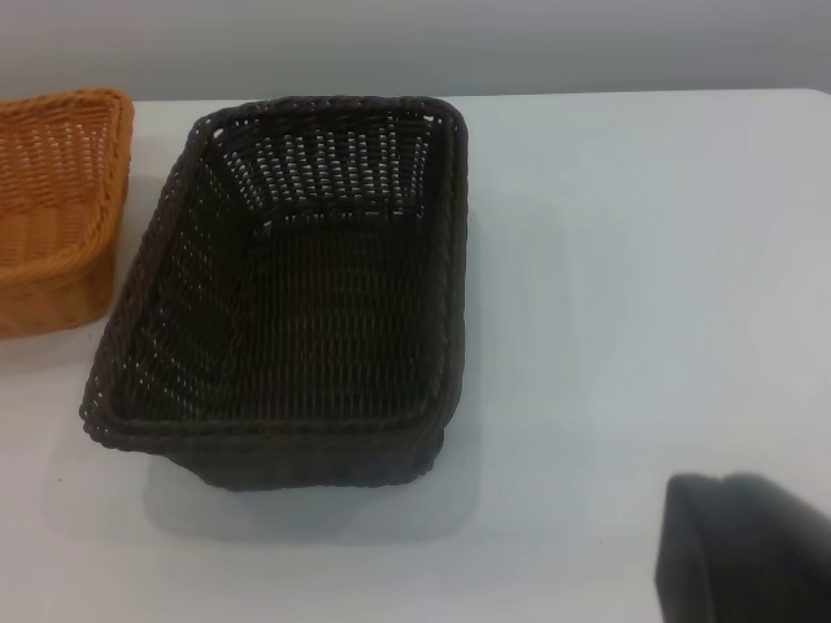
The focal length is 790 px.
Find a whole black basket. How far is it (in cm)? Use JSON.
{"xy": [281, 349], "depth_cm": 51.9}
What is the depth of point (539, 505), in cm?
44.4
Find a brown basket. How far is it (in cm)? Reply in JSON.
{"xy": [65, 142], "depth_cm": 59.5}
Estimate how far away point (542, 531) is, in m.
0.434
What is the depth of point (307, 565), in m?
0.429
